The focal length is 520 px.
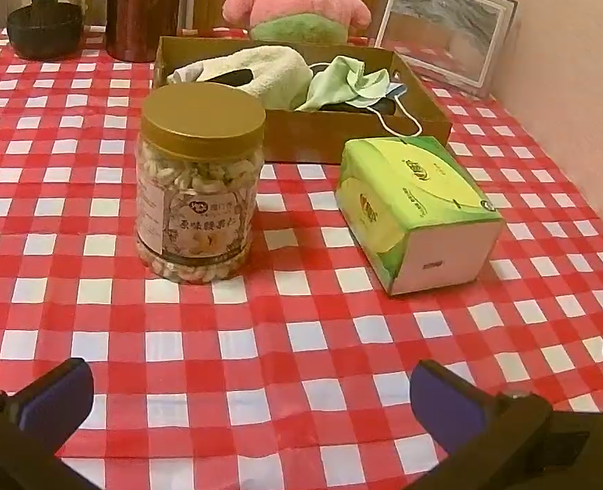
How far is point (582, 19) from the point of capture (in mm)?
602

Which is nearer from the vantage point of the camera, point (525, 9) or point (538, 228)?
point (538, 228)

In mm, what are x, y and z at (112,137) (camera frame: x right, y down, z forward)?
(-214, -124, 558)

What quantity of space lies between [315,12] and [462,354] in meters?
0.547

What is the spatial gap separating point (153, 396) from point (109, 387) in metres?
0.032

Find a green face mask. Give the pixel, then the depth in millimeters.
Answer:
(347, 84), 583 millimeters

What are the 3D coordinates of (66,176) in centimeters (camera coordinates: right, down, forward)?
(-23.9, -7.1, 49.1)

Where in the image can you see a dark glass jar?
(45,6)

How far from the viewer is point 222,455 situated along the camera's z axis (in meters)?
0.306

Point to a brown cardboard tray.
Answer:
[427, 114]

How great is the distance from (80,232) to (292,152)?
0.241 meters

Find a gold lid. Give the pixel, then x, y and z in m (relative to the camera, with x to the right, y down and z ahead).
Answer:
[204,119], at (-0.068, -0.090, 0.358)

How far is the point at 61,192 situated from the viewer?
0.473 metres

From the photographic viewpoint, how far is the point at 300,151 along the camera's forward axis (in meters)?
0.560

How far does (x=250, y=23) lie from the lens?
0.741 metres

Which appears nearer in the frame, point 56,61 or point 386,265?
point 386,265

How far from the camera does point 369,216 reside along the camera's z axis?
0.445m

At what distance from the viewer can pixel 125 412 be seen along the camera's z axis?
31.6 centimetres

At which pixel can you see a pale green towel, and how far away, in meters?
(273,70), 0.549 meters

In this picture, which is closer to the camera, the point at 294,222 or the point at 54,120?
the point at 294,222

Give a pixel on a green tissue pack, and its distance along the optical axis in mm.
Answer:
(413, 212), 394 mm

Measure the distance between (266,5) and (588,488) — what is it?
76.8 cm

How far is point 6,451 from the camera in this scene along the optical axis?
6.7cm
